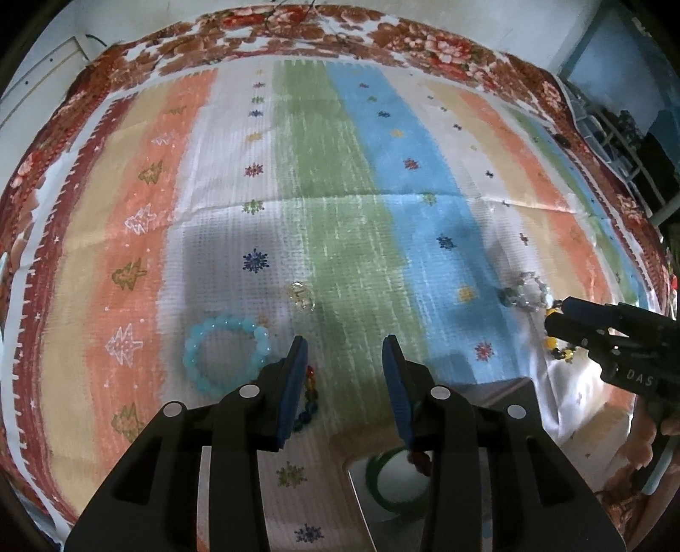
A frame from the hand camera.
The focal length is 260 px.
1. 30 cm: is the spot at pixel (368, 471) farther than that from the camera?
no
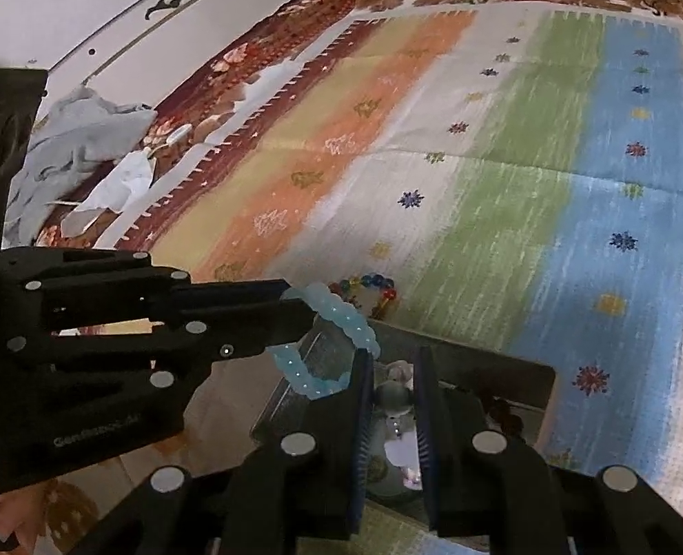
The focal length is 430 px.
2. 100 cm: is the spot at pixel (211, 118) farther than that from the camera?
no
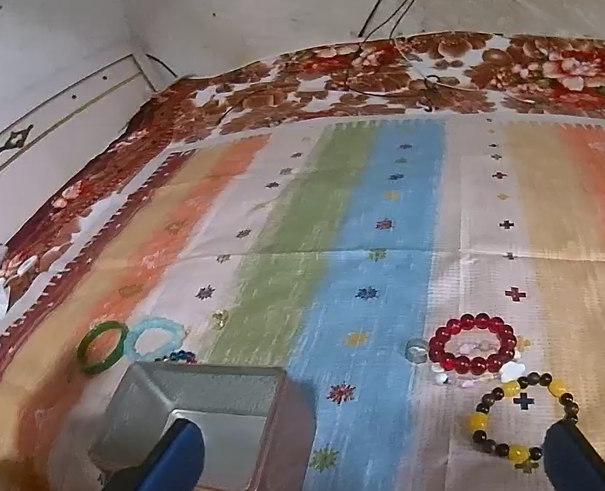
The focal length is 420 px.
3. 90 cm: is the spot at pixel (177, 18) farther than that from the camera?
yes
